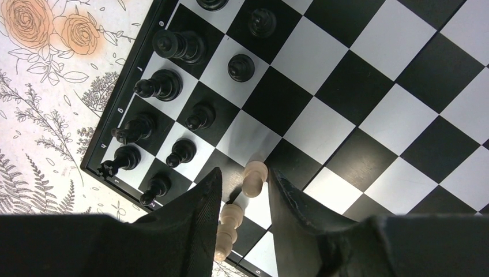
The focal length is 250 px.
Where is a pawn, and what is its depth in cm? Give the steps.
Location: (184, 149)
Edges: (172, 149), (191, 159)
Span in pixels = √((191 − 172)² + (159 − 149)²) = 21 px
Physical span ≈ 1.5 cm
Distance from the camera = focal length × physical span / span in pixels = 250 × 1.5 / 21 = 17.9 cm
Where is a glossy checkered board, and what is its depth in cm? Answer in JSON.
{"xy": [357, 112], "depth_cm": 14.8}
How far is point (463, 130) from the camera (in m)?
0.143
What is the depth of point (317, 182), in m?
0.164
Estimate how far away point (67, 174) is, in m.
0.210
